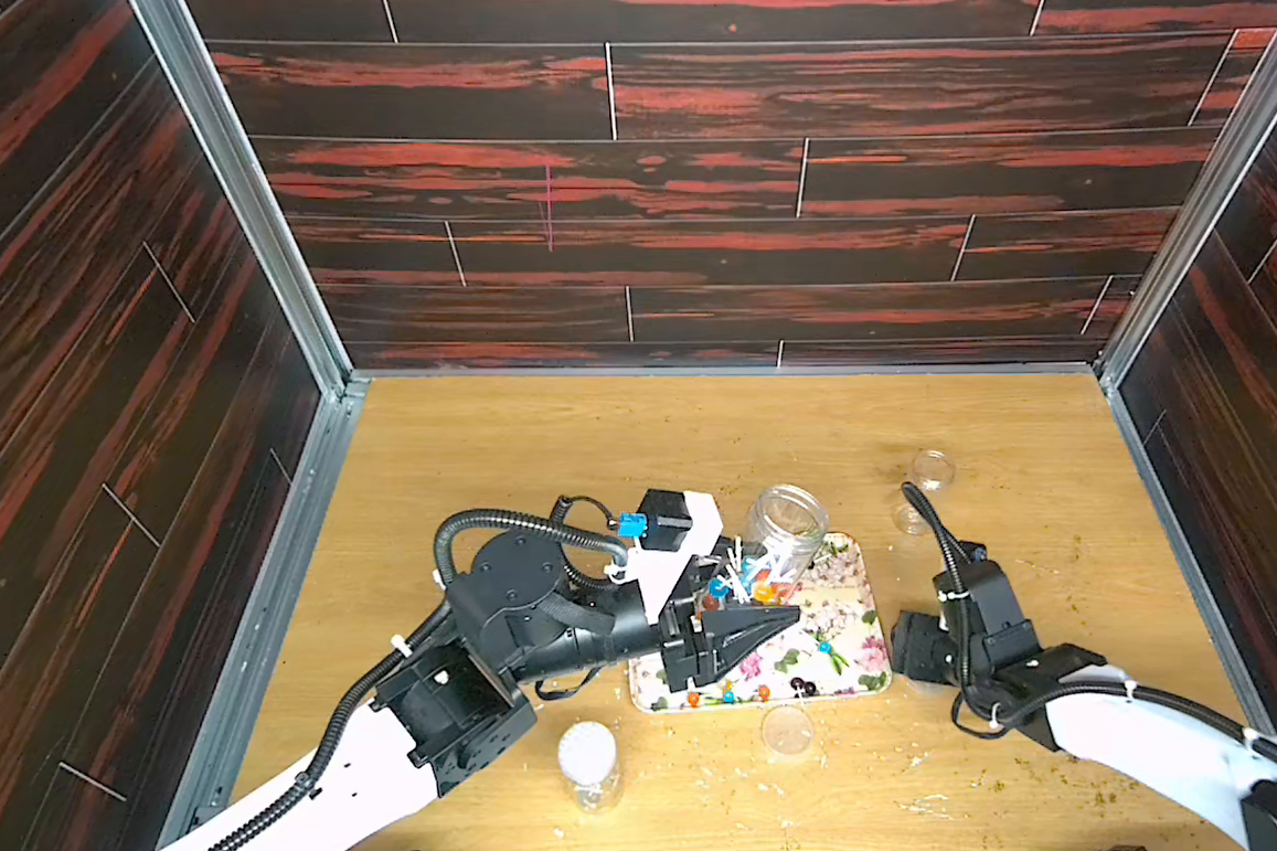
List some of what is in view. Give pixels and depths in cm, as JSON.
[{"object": "jar with white lid", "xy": [587, 750], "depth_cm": 76.2}]
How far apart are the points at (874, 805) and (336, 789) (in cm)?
56.7
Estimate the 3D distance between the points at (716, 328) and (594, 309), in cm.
18.0
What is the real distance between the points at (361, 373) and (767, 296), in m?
0.634
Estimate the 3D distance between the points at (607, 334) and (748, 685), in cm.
55.2
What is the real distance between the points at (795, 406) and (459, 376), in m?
0.508
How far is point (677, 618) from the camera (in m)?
0.550
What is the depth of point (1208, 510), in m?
1.036
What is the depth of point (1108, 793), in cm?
84.3
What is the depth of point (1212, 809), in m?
0.501
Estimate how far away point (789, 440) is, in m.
1.139
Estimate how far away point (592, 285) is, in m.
1.115
